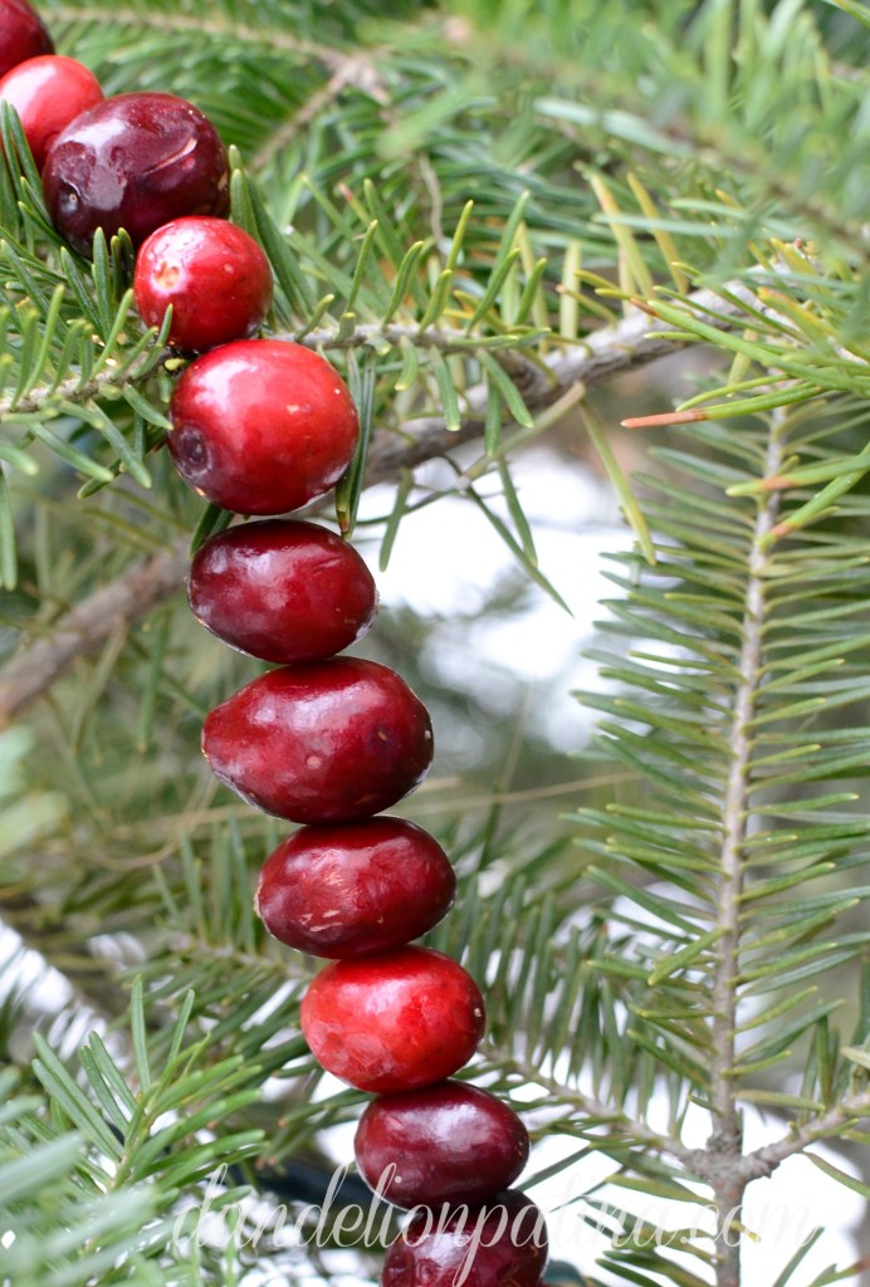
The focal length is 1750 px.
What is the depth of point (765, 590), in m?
0.183
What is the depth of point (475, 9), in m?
0.109
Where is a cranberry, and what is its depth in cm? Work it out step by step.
Location: (321, 740)
Endpoints: (203, 745), (431, 735)
Apparent size = √((431 − 203)² + (745 − 735)²) = 228 px
Physical size ≈ 2.0 cm
Distance from the camera = focal length × physical size ÷ apparent size = 1750 × 2.0 ÷ 228 = 15.4 cm
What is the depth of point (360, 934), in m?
0.155
